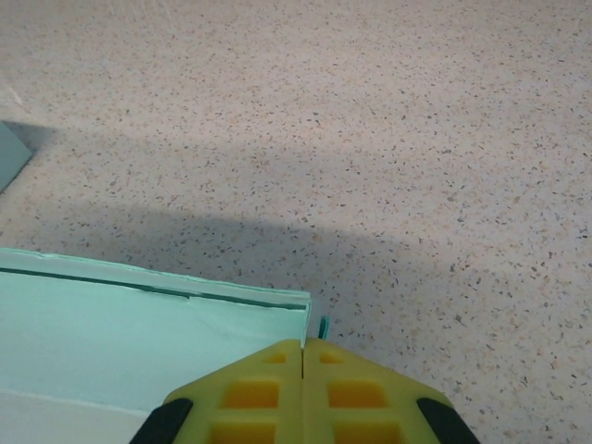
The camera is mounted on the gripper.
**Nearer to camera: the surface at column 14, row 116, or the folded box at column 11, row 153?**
folded box at column 11, row 153

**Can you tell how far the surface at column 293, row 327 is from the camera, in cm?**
11.5

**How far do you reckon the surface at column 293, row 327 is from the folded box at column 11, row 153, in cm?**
29.5

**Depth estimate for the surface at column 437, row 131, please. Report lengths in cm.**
28.2

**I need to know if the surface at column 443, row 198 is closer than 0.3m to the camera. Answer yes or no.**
Yes

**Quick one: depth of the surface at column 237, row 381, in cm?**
7.1

